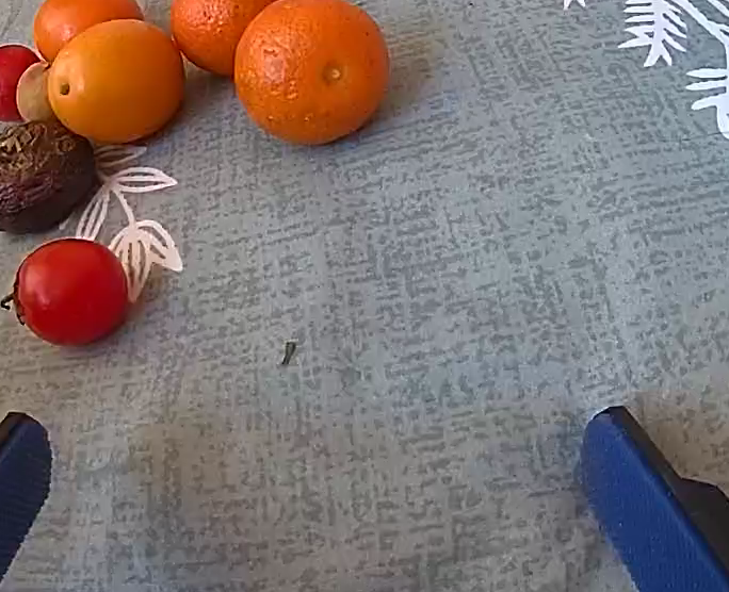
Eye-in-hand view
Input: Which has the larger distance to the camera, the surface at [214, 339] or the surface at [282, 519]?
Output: surface at [214, 339]
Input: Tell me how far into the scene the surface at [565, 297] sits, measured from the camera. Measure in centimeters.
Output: 13.3
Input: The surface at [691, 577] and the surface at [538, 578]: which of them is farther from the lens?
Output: surface at [538, 578]
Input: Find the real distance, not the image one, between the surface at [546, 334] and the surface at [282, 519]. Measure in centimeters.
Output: 6.2
